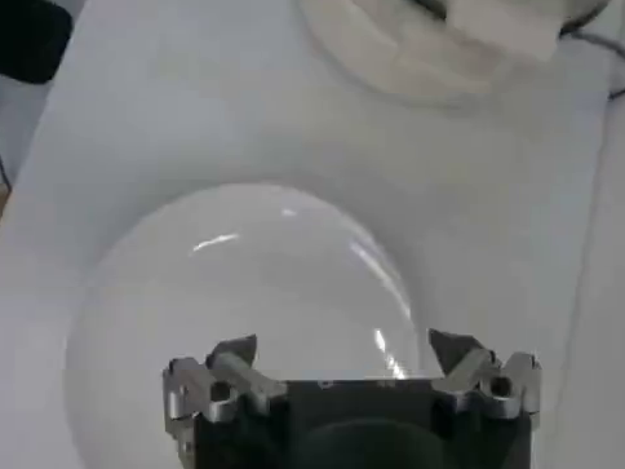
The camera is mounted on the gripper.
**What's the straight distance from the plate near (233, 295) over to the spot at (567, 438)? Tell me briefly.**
Around 39.9 centimeters, point to point.

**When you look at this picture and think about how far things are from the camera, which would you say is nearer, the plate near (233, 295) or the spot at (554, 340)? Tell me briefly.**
Should be the plate near (233, 295).

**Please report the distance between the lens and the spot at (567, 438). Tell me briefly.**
Maybe 44.9 centimeters.

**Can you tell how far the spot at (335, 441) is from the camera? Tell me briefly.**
10.6 centimeters or so.

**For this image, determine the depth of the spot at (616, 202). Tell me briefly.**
48.9 centimeters, roughly.

